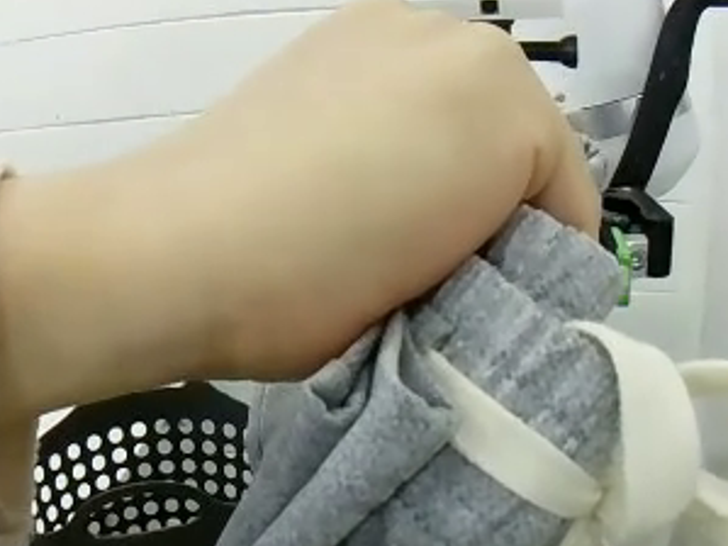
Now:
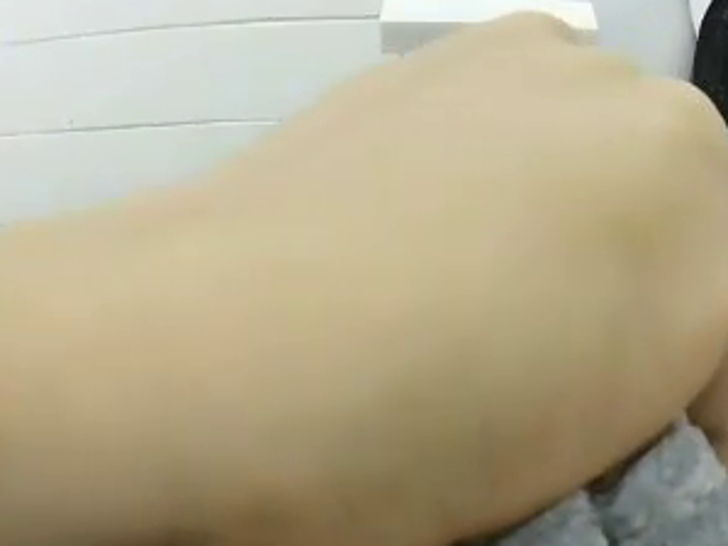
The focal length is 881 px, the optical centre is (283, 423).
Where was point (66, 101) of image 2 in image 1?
[53, 97]
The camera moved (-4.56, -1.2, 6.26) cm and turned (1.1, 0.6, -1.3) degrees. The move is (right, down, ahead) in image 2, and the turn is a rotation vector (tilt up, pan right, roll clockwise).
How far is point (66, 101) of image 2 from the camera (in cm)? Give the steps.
Same point in image 1: (53, 97)
Lens distortion: too large to triangulate
Estimated depth ~ 157.1 cm
